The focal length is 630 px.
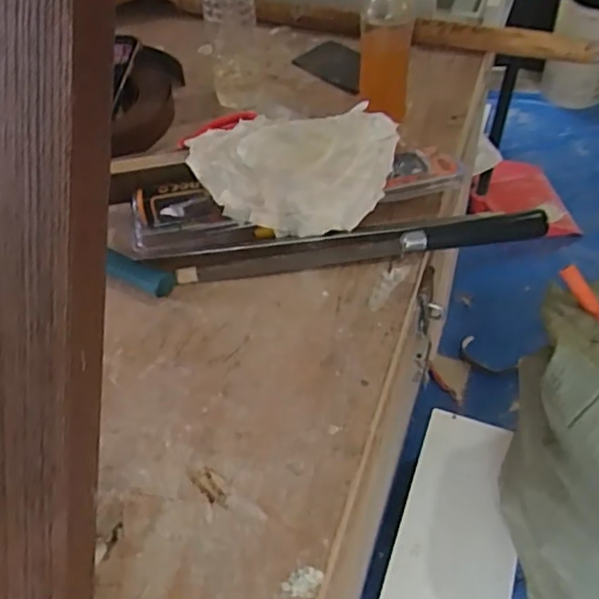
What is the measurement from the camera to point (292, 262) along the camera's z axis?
1.822ft

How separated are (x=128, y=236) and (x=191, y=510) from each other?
29.2 centimetres

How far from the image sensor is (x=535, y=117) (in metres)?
1.94

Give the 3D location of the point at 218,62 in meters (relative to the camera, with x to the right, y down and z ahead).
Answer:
(-0.088, -0.257, 0.689)

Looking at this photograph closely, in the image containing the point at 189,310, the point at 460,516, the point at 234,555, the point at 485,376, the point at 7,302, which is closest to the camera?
the point at 7,302

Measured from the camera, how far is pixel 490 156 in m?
1.47

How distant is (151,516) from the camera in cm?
41.7

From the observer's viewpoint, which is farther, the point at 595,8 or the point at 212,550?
the point at 595,8

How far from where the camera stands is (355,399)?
0.47m

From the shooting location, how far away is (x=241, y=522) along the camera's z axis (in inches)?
16.22

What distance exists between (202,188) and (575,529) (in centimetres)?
60.1

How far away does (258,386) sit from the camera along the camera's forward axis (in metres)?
0.48

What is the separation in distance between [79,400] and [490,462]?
2.994ft

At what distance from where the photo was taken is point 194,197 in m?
0.57

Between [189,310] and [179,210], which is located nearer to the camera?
[189,310]

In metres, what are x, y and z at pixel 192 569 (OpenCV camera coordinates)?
(-0.066, 0.168, 0.394)

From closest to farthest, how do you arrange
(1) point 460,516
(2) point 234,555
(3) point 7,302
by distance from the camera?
(3) point 7,302, (2) point 234,555, (1) point 460,516

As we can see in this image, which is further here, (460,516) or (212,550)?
(460,516)

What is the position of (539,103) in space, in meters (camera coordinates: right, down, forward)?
(0.746, -0.612, 1.976)

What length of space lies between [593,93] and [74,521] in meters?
2.10

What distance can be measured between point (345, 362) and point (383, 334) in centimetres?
3.9

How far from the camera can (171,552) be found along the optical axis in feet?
1.31

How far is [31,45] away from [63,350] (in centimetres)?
10.5
